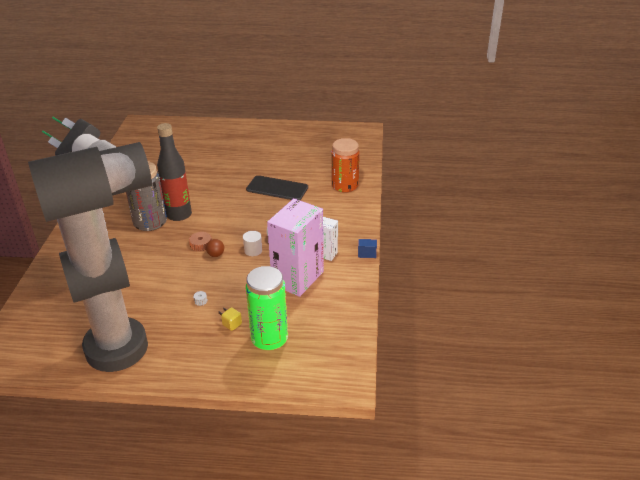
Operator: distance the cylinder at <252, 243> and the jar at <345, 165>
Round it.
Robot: approx. 0.3 m
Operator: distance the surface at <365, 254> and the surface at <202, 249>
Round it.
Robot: approx. 0.4 m
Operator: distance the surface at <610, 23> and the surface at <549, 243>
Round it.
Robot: approx. 2.5 m
